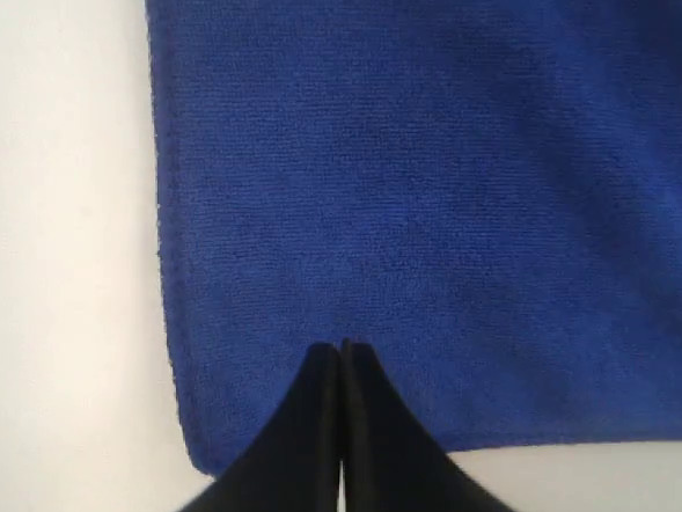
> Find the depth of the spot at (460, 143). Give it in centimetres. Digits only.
16.4
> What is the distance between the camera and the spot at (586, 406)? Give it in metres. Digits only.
0.185
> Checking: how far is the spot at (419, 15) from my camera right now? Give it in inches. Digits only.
6.1
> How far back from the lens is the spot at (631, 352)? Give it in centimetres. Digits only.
18.5
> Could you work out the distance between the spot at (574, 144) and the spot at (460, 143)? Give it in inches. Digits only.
1.3
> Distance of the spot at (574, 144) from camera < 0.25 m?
yes
